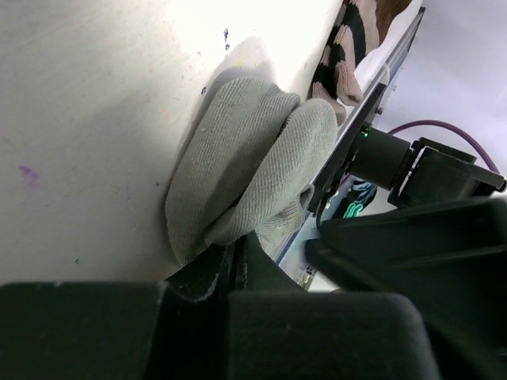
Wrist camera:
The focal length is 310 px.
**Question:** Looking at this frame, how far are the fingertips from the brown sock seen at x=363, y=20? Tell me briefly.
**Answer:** 13.7 cm, roughly.

